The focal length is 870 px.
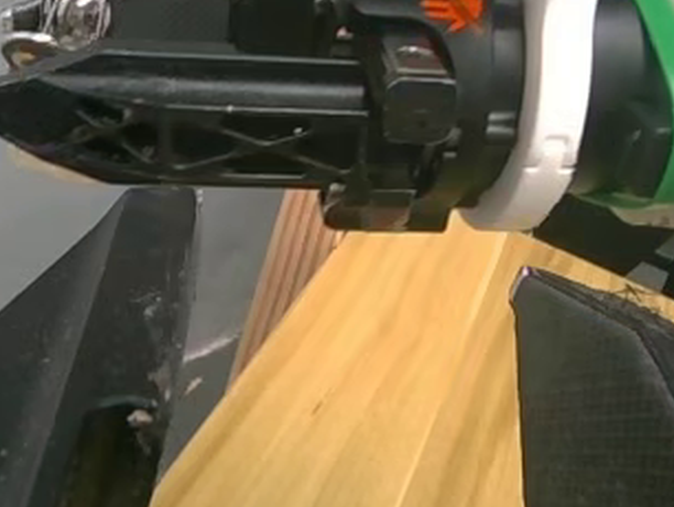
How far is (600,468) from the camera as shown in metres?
0.080

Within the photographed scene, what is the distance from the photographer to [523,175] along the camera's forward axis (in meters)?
0.160

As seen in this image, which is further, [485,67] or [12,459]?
[485,67]

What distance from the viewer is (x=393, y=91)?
0.142m

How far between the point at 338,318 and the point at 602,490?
0.383 meters

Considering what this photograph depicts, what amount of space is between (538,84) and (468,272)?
0.342m

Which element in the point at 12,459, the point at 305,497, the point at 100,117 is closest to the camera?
the point at 12,459

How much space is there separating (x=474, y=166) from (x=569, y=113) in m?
0.019

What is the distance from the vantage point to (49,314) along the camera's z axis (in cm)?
7.1

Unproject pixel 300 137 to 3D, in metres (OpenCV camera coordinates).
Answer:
(-0.006, -0.020, 0.146)

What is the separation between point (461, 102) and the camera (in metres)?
0.150

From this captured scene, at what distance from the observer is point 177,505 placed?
0.350 metres

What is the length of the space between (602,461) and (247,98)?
0.278ft

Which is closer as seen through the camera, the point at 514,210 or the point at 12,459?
the point at 12,459

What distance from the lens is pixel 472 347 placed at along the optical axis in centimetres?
44.0

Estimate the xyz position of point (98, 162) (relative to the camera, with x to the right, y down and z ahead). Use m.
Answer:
(-0.040, -0.015, 0.144)

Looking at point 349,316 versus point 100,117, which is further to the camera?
point 349,316

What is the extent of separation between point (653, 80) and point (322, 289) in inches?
12.82

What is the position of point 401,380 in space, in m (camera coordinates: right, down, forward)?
(0.031, 0.060, 0.422)

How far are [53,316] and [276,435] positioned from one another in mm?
331

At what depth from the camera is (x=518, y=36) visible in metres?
0.154

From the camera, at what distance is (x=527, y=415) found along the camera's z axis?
0.098 m

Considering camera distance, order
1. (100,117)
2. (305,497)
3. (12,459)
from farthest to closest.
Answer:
(305,497) → (100,117) → (12,459)
